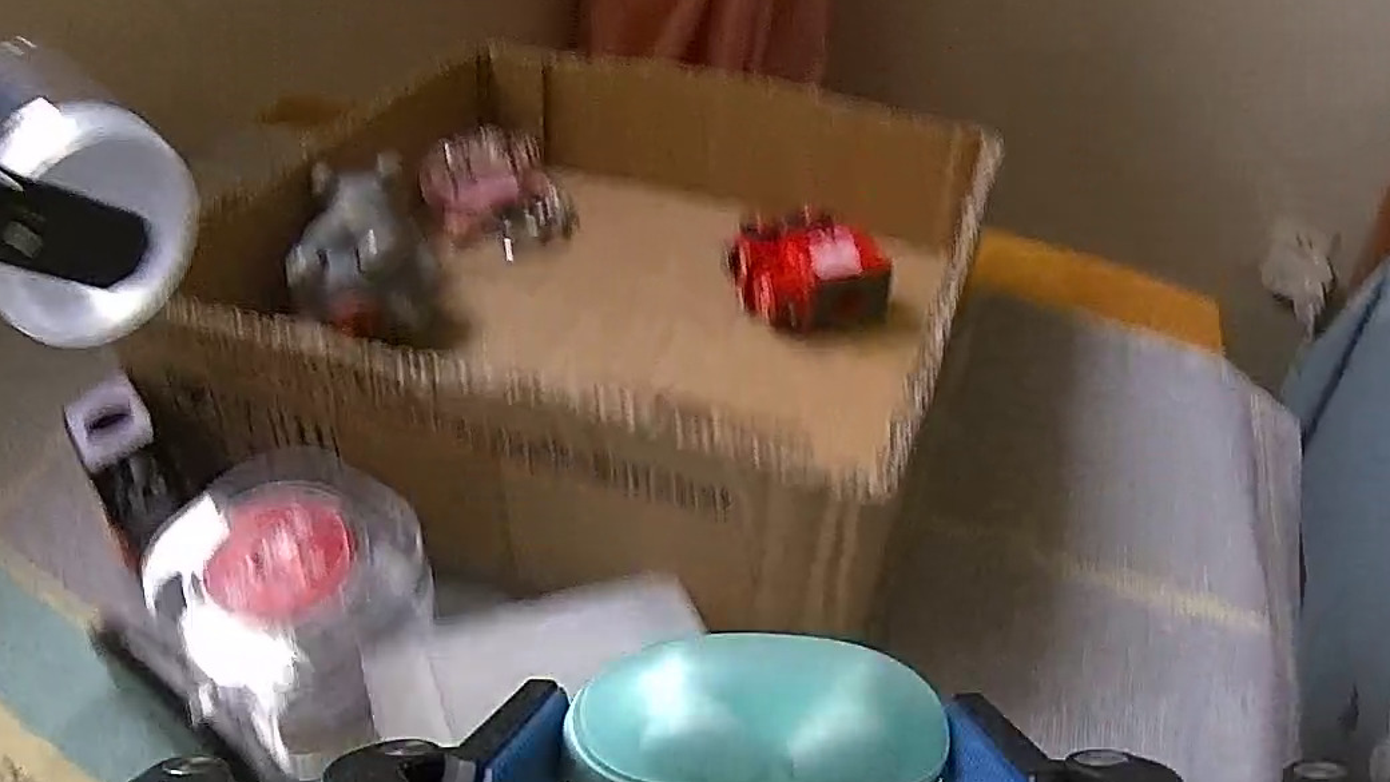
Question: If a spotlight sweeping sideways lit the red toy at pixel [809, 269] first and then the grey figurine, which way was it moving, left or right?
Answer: left

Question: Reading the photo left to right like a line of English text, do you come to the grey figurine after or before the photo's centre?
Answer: before

